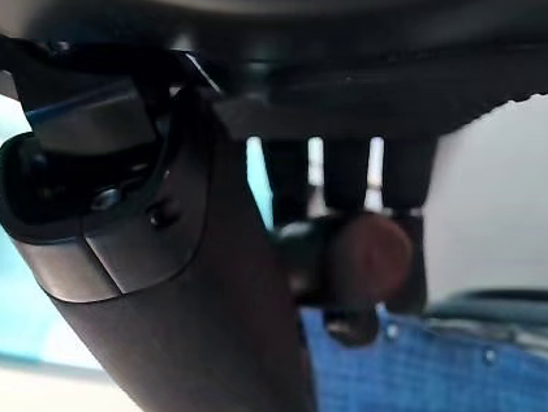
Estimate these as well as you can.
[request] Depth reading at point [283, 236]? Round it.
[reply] Around 11 cm.
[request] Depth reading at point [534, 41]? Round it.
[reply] Around 5 cm.
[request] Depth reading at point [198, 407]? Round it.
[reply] Around 8 cm.
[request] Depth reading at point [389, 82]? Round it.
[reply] Around 6 cm.
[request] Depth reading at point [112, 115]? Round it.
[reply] Around 6 cm.
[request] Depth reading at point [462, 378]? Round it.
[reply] Around 31 cm.
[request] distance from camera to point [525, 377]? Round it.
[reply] Around 34 cm.
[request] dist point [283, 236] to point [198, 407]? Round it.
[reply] Around 5 cm.
